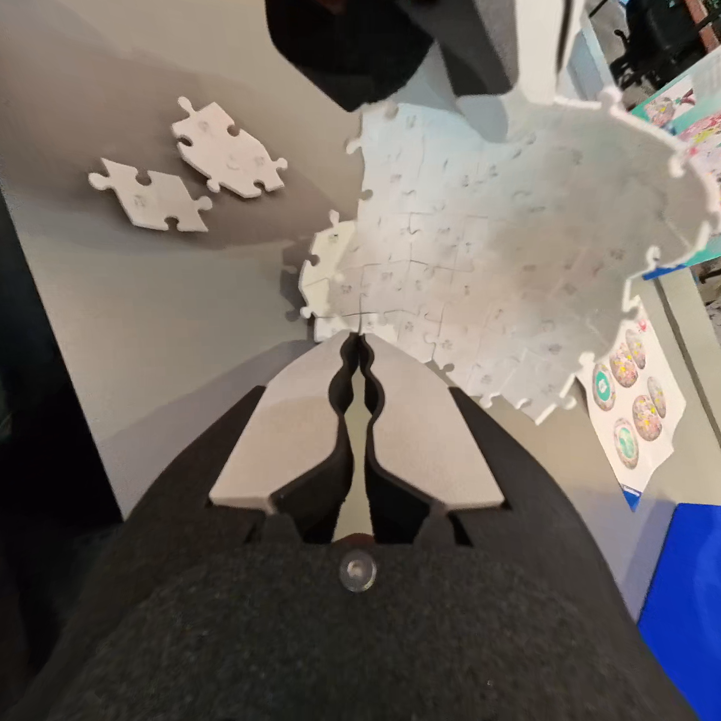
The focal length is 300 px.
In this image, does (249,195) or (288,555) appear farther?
(249,195)

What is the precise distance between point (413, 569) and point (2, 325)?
0.899 feet

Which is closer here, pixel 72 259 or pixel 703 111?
pixel 72 259

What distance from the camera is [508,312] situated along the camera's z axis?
5.92 inches

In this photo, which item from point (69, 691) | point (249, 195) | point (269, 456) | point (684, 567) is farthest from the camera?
point (684, 567)

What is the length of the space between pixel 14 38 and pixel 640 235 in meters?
0.245

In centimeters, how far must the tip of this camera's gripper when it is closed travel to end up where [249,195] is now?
9.0

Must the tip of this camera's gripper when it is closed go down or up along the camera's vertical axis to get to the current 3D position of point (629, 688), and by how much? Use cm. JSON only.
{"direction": "down", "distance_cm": 5.2}

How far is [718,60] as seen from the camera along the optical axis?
29.2 centimetres

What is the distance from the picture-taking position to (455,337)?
0.162m

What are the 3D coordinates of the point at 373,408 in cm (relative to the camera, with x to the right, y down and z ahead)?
(0.4, 1.6, 10.1)

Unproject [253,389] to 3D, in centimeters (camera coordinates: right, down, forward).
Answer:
(-3.3, 0.9, 9.2)

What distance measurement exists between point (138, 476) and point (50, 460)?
166mm

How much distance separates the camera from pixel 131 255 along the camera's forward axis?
0.122 metres

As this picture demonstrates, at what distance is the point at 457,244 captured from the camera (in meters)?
0.149

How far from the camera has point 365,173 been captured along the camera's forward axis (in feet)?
0.415

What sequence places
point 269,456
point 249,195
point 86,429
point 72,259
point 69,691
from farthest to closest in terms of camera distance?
1. point 86,429
2. point 249,195
3. point 72,259
4. point 269,456
5. point 69,691

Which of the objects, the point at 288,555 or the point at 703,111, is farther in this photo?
the point at 703,111

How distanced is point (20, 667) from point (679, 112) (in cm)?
67.3

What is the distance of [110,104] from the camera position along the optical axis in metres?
0.129

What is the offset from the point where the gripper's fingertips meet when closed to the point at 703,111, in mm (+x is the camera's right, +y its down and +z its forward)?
(350, -243, 165)

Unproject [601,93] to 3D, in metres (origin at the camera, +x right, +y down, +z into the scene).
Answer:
(0.074, -0.082, 0.093)

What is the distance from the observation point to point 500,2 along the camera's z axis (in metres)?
0.051

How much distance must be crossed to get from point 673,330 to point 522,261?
1.405 feet

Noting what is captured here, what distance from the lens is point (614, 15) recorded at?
9.259 ft

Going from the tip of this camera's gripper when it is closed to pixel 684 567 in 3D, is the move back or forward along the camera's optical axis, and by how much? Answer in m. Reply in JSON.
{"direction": "forward", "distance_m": 0.107}

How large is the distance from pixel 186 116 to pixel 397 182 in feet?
0.352
